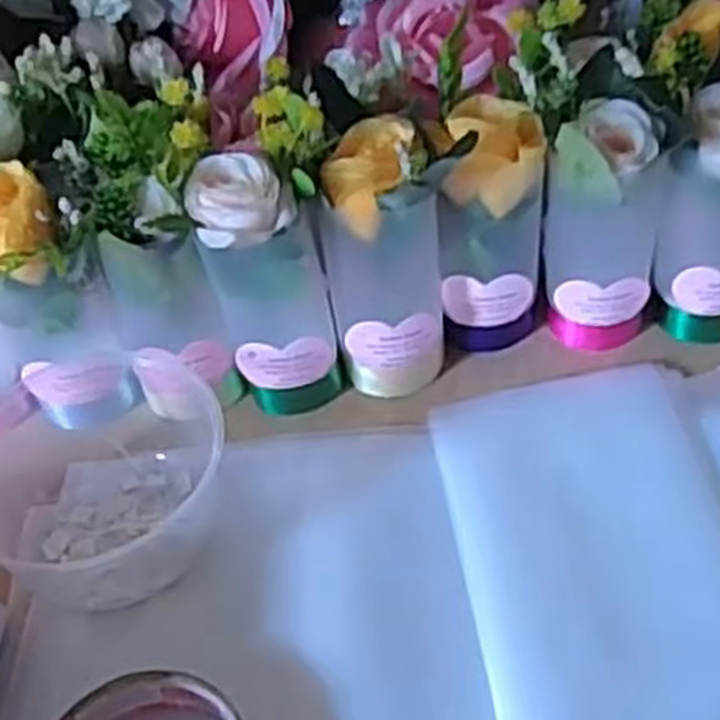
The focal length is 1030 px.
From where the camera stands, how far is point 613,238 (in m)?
0.494

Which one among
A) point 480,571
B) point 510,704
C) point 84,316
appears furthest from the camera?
point 84,316

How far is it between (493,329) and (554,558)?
5.15 inches

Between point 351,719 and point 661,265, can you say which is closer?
point 351,719

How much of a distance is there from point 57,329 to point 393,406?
0.163m

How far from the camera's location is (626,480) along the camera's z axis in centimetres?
45.7

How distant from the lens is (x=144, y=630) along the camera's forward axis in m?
0.434

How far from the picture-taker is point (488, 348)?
526 millimetres

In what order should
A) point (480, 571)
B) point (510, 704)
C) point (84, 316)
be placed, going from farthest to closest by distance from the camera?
point (84, 316), point (480, 571), point (510, 704)

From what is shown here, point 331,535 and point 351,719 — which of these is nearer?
point 351,719

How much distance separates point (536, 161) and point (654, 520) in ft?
0.541

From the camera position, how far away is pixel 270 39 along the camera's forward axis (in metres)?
0.506

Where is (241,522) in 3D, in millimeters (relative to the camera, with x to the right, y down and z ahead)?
(-52, 71, 463)

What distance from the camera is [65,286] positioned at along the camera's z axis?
1.529 ft

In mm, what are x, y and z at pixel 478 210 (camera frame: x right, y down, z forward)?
(55, -68, 468)

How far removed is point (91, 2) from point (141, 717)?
333 millimetres

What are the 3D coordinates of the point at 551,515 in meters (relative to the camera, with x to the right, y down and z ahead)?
(0.084, 0.067, 0.451)

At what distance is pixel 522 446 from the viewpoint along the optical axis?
1.568 ft

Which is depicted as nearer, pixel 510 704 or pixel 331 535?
pixel 510 704

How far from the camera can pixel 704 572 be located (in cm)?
42.2

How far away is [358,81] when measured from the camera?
476 millimetres

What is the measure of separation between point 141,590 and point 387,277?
18.3cm

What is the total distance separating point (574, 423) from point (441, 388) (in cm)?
7.0
